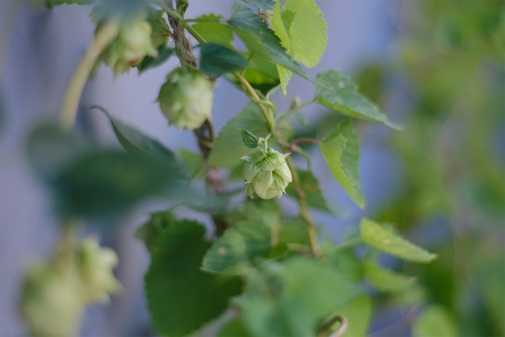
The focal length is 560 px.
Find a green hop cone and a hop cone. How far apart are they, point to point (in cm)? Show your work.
Green hop cone: at (97, 270), depth: about 24.1 cm
Hop cone: at (186, 98), depth: about 26.1 cm
Difference in the image plane: about 8.4 cm
Depth difference = 26.1 - 24.1 = 2.0 cm
Total distance = sqrt(difference in the image plane^2 + depth difference^2) = sqrt(8.4^2 + 2.0^2) = 8.6 cm
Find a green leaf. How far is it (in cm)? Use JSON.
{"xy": [111, 183], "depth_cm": 19.2}
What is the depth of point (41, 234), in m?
0.28
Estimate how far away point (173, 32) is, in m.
0.28
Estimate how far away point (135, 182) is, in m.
0.19
